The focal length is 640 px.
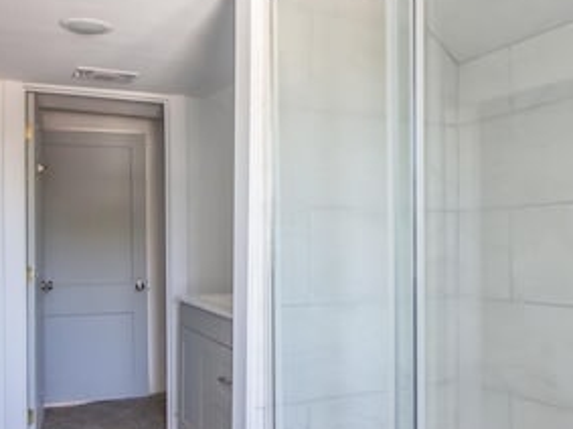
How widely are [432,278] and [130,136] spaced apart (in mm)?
4083

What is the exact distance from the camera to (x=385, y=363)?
67.1 inches

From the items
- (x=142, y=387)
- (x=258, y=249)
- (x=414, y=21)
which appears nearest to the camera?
(x=414, y=21)

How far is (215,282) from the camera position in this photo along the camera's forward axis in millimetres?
4159

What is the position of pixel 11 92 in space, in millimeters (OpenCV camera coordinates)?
(-1499, -658, 3677)

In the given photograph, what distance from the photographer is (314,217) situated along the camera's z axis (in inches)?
78.7

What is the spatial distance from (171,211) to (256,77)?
2173 mm

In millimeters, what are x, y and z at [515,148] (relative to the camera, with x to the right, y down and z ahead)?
(743, -210, 2035)

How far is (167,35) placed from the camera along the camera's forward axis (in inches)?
109

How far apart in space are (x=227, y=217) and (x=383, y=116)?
8.06ft

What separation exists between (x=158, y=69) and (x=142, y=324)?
102 inches

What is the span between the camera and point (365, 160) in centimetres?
185

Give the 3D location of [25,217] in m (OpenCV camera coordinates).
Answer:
(-1.46, 0.03, 3.69)

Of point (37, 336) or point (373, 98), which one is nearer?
point (373, 98)

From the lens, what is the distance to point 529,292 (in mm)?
1986

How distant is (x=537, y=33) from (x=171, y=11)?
1.32 meters

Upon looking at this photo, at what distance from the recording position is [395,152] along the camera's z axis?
169 cm

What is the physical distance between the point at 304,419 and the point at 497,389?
0.66 m

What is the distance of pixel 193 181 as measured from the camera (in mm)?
4161

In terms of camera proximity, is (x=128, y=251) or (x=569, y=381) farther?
(x=128, y=251)

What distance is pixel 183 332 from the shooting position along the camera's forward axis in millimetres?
3868

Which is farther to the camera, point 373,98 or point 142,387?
point 142,387

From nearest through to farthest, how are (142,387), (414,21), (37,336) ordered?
(414,21), (37,336), (142,387)
